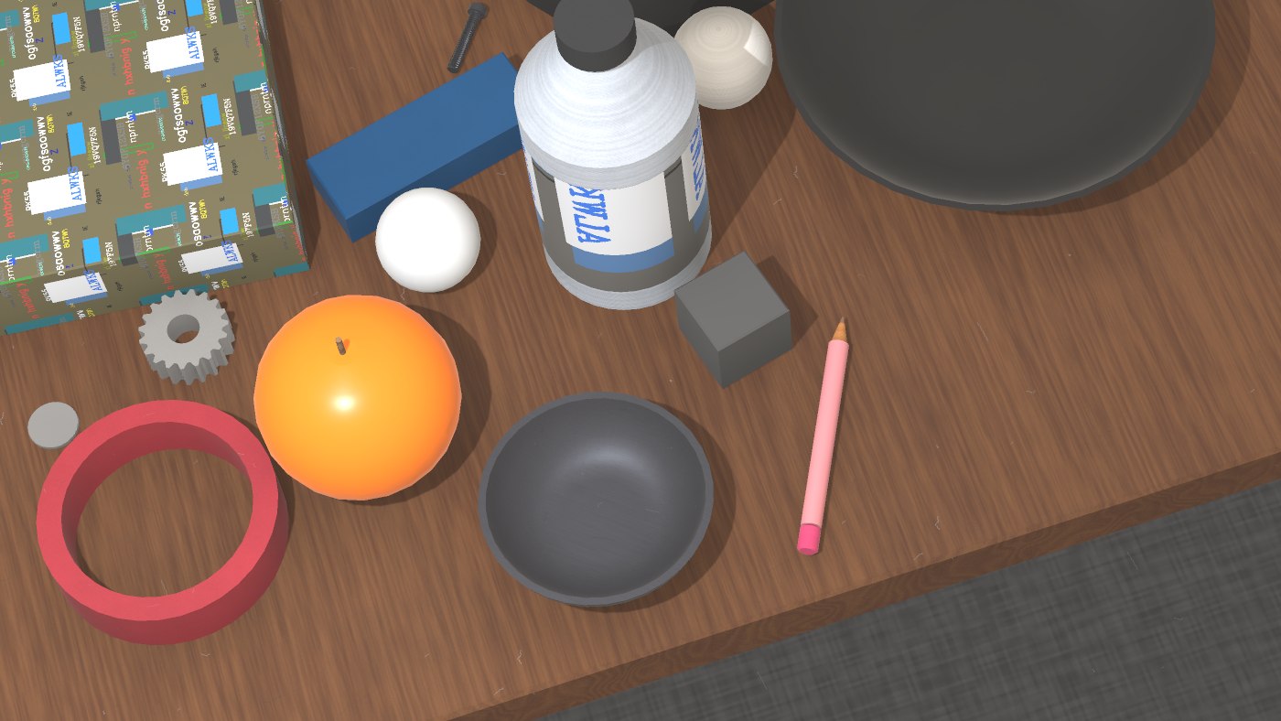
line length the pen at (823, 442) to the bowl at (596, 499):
0.09m
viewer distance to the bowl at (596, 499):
1.23m
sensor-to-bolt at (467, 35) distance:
1.33m
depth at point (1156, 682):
2.18m
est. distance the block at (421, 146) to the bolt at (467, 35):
0.07m
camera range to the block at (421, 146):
1.29m
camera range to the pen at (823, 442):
1.23m
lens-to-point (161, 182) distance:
1.27m
